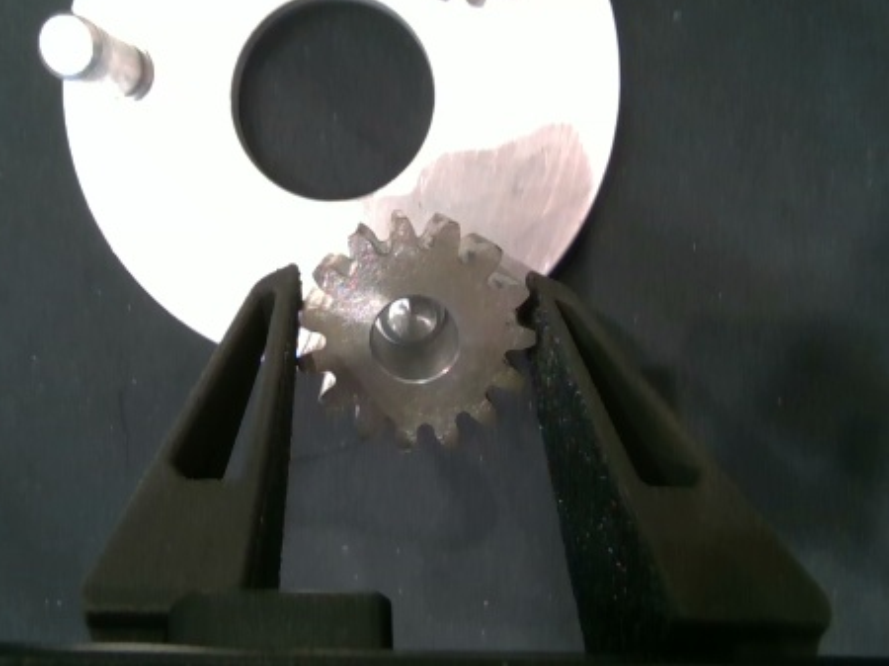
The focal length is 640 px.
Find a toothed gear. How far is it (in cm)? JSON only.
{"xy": [415, 331], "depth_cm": 11.5}
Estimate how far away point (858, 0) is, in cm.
15.2
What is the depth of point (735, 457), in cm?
17.1
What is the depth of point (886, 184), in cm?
15.8
